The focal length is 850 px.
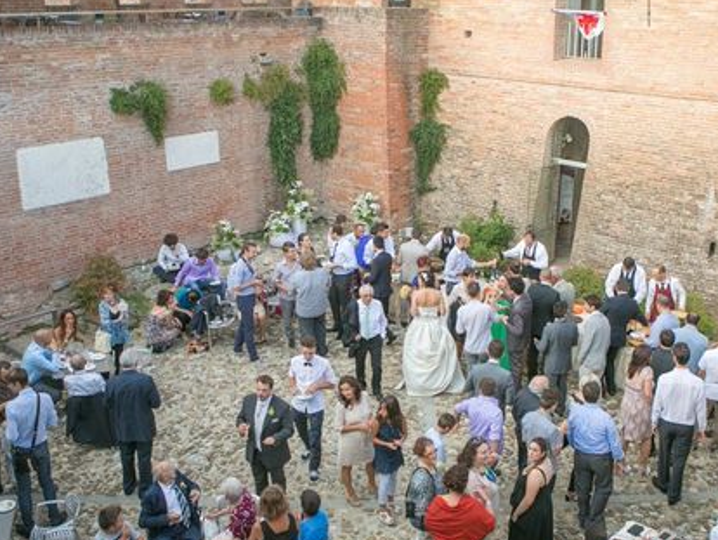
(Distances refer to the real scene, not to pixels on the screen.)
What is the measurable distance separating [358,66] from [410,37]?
48.1 inches

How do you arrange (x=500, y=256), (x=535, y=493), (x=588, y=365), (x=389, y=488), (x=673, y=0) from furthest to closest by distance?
(x=500, y=256) > (x=673, y=0) > (x=588, y=365) > (x=389, y=488) > (x=535, y=493)

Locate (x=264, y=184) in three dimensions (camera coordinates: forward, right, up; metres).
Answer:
(17.91, -1.98, 1.79)

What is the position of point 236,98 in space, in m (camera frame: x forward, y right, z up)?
(16.89, -2.42, 3.42)

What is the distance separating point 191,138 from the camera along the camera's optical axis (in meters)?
16.3

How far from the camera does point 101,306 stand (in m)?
11.5

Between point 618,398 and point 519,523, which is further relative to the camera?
point 618,398

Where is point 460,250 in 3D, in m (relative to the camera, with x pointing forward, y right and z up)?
(12.65, 1.52, 0.29)

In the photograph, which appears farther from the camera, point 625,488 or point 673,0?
point 673,0

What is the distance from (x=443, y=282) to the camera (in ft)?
42.0

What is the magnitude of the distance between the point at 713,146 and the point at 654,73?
157 cm

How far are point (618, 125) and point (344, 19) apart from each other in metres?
6.12

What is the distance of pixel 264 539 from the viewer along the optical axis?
665cm

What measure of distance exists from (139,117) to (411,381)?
24.4 feet

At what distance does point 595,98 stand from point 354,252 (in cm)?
540

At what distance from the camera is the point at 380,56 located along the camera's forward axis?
16.8 meters

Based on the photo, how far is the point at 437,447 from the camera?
745cm

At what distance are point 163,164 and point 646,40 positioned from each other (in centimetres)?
886

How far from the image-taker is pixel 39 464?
855cm

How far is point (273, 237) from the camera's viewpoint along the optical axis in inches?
651

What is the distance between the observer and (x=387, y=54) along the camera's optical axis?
16.7 metres

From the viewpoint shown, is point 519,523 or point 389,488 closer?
point 519,523

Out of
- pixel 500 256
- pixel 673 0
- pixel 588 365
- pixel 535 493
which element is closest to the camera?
pixel 535 493
